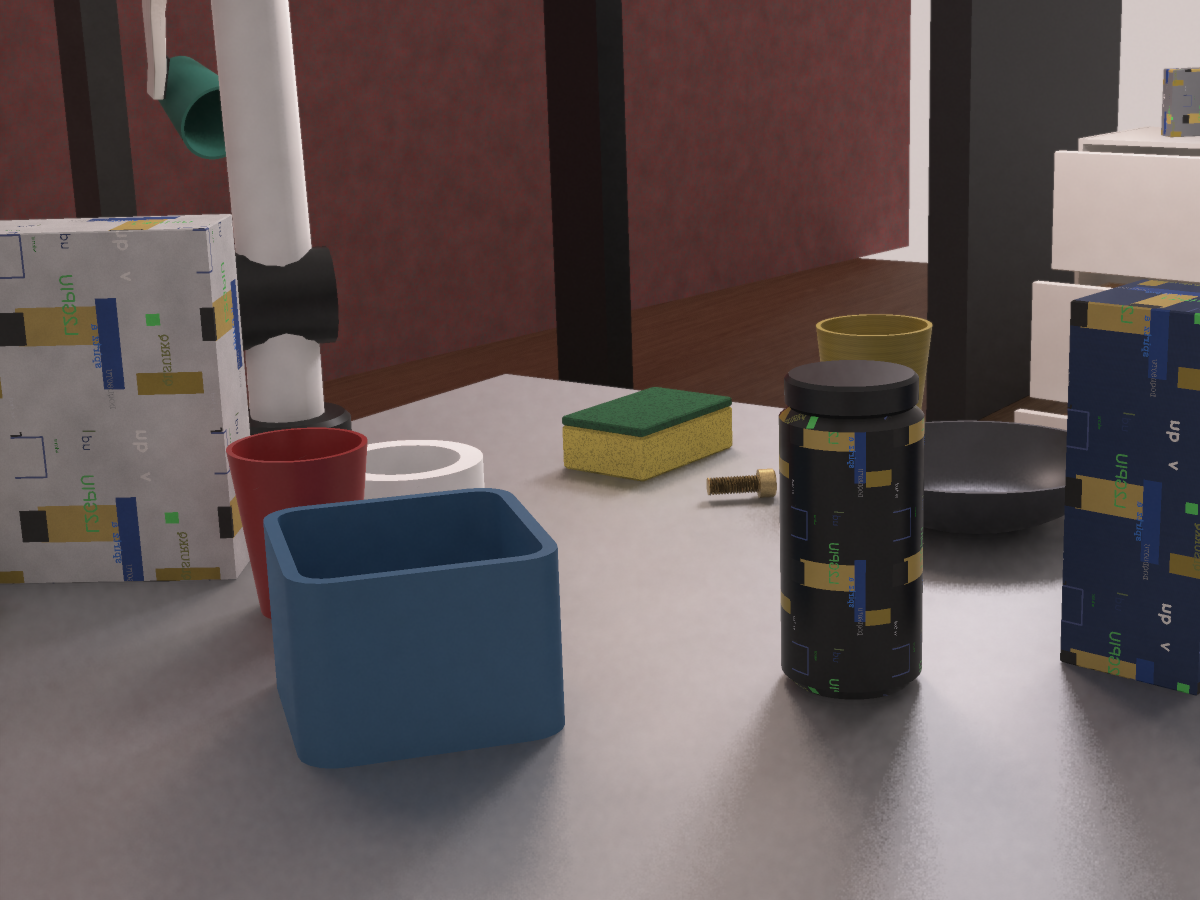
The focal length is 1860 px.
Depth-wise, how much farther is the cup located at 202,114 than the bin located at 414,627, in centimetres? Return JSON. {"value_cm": 99.0}
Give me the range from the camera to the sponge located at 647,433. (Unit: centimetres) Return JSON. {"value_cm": 124.6}
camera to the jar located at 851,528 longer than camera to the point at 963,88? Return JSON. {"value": false}
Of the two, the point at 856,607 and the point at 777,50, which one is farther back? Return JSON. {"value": "point at 777,50"}
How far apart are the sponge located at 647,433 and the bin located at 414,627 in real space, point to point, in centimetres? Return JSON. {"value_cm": 45.8}
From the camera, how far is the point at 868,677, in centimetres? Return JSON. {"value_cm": 86.4}
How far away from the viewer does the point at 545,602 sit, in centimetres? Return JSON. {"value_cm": 82.8}
